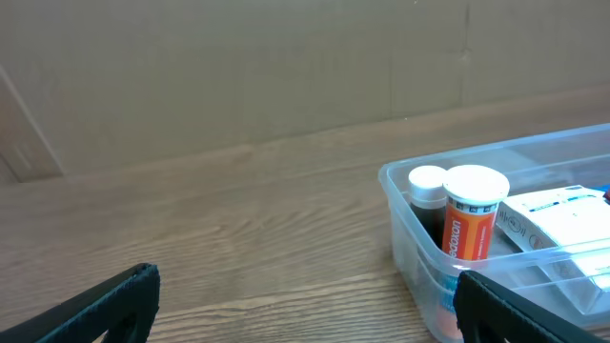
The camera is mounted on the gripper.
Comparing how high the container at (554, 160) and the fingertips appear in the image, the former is higher.
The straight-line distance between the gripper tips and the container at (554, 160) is 12.5 inches.
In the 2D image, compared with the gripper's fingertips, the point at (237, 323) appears lower.
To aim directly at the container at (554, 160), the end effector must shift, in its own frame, down.
